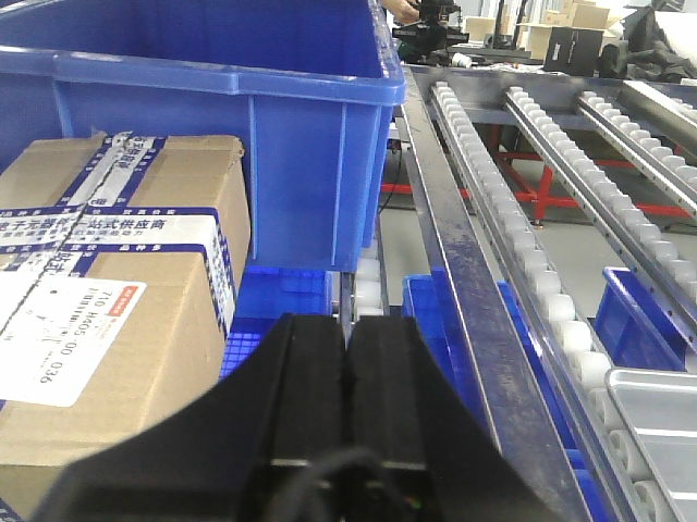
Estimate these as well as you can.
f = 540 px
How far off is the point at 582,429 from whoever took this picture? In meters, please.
roughly 0.376 meters
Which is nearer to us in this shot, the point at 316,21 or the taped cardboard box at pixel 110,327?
the taped cardboard box at pixel 110,327
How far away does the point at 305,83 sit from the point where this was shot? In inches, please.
roughly 13.8 inches
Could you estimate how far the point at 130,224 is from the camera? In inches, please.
roughly 12.0 inches
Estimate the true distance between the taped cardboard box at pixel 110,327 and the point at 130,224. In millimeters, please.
roughly 80 millimeters
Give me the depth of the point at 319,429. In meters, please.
roughly 0.084 meters
